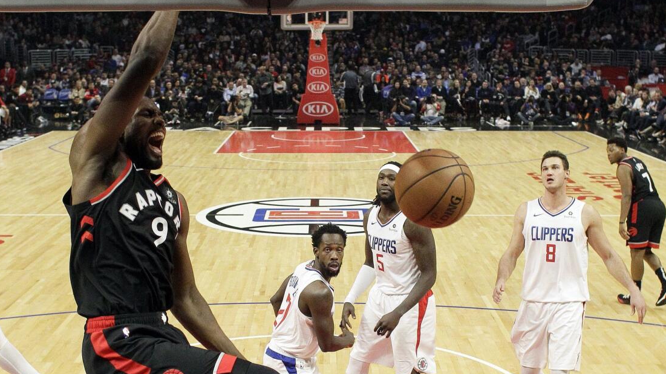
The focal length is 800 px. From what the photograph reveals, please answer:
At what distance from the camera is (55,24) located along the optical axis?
30694 millimetres

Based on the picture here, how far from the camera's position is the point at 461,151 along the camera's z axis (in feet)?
57.3

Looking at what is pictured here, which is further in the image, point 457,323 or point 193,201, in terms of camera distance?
point 193,201

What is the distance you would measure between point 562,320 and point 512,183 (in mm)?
8882

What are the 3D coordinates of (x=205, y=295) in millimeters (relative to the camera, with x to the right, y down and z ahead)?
(-1197, 1015, 7512)

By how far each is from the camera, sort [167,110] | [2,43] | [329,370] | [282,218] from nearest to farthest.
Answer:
[329,370] < [282,218] < [167,110] < [2,43]

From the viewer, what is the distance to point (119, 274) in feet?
9.05

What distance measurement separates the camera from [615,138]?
297 inches

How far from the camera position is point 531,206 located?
529 cm

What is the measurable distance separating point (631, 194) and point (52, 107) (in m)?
20.4

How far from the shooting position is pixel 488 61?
28.4m

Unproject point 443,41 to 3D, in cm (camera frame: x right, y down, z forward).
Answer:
(406, -537, 2956)

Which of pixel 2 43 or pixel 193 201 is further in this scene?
pixel 2 43

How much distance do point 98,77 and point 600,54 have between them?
58.2ft

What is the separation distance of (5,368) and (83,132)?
1820 millimetres

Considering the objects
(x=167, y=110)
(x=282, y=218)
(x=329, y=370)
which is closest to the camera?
(x=329, y=370)

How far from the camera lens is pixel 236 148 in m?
18.0

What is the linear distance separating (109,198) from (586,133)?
1966cm

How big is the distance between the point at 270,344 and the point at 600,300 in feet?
13.8

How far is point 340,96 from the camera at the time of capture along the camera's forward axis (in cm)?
2558

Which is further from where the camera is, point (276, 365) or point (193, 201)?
point (193, 201)

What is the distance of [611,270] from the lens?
5.07 meters

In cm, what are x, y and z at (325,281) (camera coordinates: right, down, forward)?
(-4, 51, 437)
